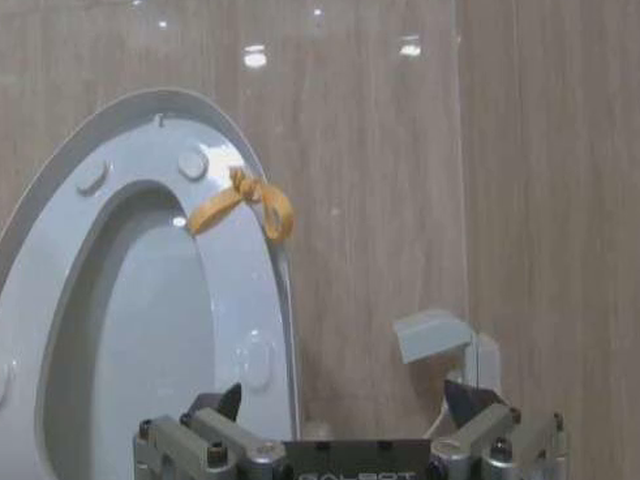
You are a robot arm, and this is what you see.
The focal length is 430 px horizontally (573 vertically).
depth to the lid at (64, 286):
49.6 centimeters
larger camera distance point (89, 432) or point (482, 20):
point (482, 20)
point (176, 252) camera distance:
54.3 centimeters
